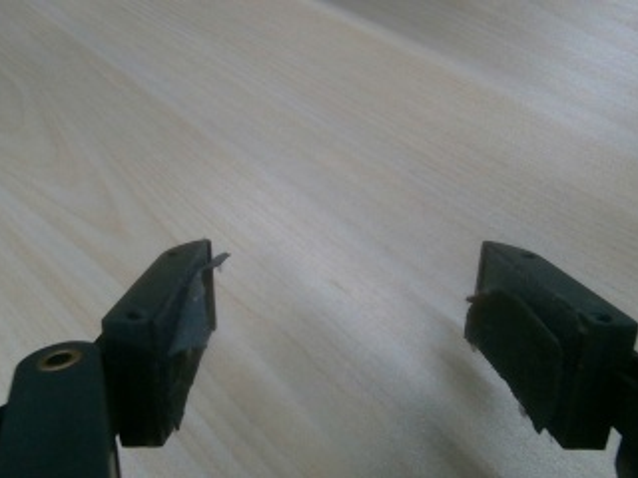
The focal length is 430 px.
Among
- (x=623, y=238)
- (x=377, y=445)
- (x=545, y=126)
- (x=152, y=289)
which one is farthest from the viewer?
(x=545, y=126)

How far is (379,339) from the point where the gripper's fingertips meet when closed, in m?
0.027

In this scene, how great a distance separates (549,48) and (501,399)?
0.137 meters

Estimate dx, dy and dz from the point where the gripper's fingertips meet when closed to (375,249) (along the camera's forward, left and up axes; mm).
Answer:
(23, -13, 3)

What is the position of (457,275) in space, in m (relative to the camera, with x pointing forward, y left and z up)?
(0.130, -0.041, -0.011)

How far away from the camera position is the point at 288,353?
4.83 inches

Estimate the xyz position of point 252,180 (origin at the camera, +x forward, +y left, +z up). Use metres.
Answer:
(0.152, 0.024, 0.021)

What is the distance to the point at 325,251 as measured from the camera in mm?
137

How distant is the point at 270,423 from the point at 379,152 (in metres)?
0.095

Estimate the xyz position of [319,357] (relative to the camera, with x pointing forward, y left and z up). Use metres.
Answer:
(0.122, 0.000, -0.033)

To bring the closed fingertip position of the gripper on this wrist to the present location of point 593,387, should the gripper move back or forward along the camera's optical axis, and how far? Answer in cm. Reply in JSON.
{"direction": "back", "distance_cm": 4.6}

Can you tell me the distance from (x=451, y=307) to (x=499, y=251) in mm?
42

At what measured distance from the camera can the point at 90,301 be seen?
0.442ft

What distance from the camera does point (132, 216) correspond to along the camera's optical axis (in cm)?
14.9

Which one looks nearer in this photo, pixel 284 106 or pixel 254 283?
pixel 254 283

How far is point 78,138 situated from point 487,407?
0.564ft

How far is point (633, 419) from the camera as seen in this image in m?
0.063

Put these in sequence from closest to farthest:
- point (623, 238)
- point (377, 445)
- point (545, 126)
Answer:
point (377, 445)
point (623, 238)
point (545, 126)

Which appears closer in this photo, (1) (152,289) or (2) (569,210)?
(1) (152,289)

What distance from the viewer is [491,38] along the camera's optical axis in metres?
0.176

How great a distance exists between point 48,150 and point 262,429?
0.448ft

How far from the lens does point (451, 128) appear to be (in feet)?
0.513

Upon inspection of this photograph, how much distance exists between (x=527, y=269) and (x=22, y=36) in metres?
0.244

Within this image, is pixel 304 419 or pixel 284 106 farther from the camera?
pixel 284 106

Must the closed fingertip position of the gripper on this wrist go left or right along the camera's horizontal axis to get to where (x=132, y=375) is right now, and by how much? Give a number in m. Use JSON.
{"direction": "left", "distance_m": 0.033}

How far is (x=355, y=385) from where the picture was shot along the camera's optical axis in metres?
0.117

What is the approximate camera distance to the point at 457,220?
0.139m
